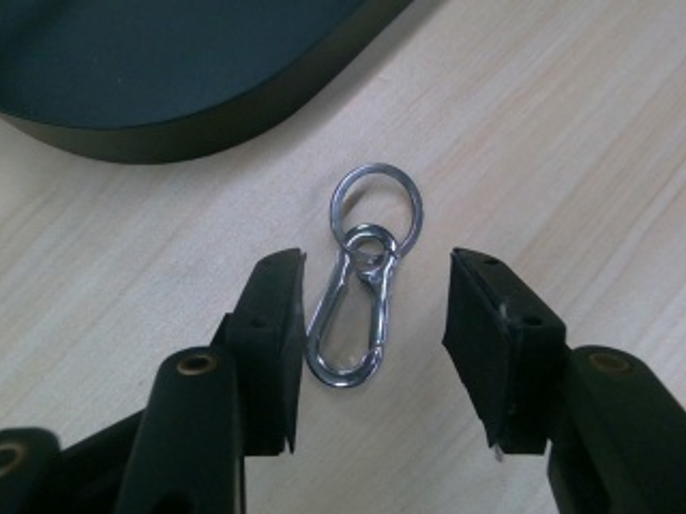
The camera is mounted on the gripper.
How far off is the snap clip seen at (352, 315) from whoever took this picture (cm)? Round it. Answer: 14 cm.
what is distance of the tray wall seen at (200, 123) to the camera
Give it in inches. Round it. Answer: 5 in.
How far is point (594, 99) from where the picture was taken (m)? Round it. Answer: 0.16 m.
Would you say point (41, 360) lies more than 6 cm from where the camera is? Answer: Yes.
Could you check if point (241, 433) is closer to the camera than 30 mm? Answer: No.
